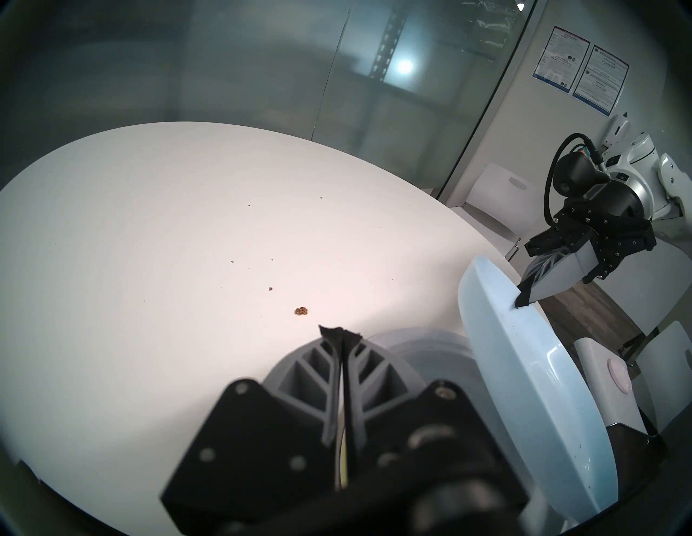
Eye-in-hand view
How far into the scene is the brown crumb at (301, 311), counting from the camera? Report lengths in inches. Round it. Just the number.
10

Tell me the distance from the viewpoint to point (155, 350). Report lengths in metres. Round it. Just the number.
0.18

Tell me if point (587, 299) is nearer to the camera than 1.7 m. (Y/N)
N

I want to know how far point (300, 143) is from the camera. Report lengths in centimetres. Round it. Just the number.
69

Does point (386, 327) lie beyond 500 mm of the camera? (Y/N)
N

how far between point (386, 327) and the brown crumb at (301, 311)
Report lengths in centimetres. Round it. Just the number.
9

